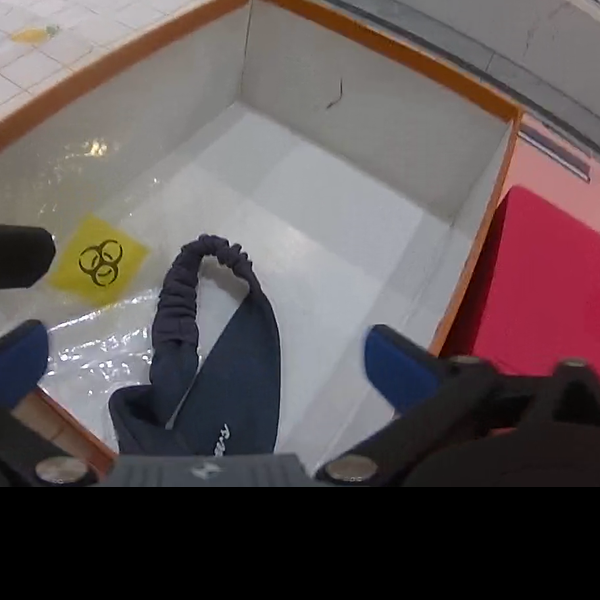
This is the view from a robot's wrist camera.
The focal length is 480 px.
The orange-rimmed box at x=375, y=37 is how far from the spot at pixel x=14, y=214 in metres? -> 0.242 m
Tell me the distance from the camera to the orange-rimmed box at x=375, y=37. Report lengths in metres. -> 0.298 m
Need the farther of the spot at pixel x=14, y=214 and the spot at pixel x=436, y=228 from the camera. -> The spot at pixel x=436, y=228
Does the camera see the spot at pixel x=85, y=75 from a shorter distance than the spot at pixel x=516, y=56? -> Yes
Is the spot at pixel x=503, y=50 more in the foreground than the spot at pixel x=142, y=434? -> No
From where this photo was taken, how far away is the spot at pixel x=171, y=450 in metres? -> 0.214 m
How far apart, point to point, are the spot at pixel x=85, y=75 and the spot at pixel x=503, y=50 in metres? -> 1.535 m
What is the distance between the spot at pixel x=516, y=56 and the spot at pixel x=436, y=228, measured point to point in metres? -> 1.356 m
